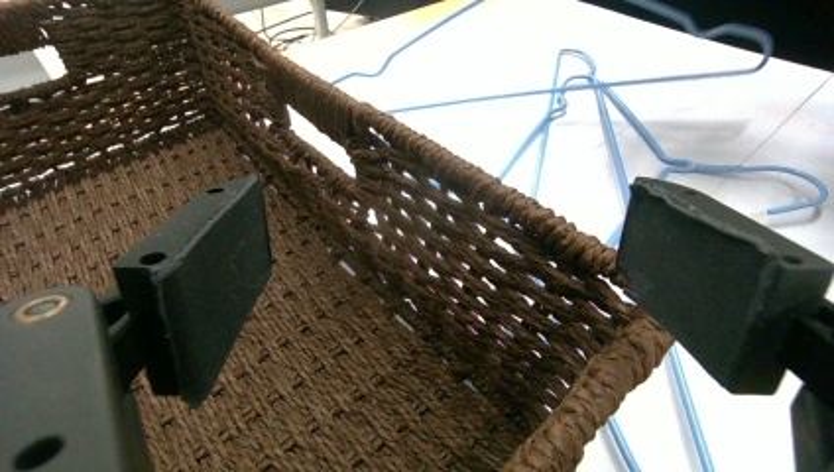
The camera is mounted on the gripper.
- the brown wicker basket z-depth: 23.3 centimeters
